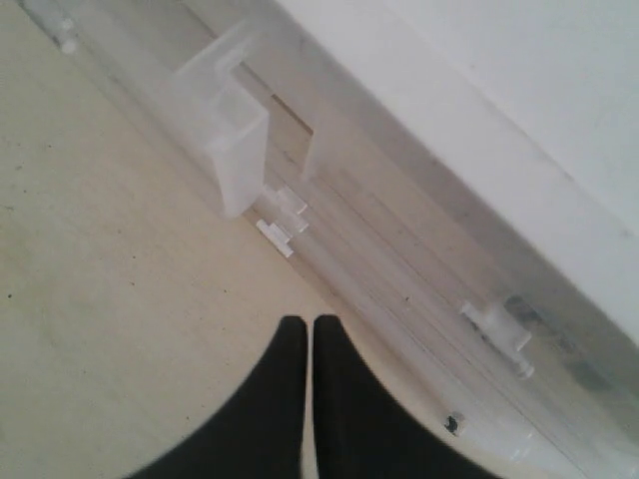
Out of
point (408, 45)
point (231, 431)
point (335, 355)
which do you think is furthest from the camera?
point (408, 45)

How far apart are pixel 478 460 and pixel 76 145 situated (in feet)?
1.10

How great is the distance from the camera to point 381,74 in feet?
0.38

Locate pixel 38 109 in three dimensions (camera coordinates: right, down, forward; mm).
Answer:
(-194, -77, 344)

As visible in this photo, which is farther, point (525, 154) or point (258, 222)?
point (258, 222)

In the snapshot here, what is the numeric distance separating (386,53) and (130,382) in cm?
27.0

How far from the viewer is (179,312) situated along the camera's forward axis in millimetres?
319

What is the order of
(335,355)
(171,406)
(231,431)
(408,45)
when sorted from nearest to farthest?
(231,431)
(335,355)
(408,45)
(171,406)

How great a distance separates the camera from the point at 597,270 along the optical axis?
0.11m

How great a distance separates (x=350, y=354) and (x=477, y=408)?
0.858 feet

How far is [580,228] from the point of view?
10.9 centimetres

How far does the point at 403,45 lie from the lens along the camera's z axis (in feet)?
0.38

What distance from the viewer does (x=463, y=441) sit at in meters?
0.32

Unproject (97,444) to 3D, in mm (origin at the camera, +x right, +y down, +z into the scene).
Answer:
(-131, 134, 295)

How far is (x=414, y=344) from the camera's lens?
0.33 m

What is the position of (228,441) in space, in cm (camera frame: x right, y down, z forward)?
(-1.2, 3.0, 6.7)

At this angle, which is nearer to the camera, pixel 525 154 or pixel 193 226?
pixel 525 154

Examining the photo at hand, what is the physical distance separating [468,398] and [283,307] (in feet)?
0.44

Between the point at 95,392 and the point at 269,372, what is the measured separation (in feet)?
0.85

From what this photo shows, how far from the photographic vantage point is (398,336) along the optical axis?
32.6cm

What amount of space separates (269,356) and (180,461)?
33mm

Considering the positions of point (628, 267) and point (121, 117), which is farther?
point (121, 117)

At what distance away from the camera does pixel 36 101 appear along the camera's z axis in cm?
34.6
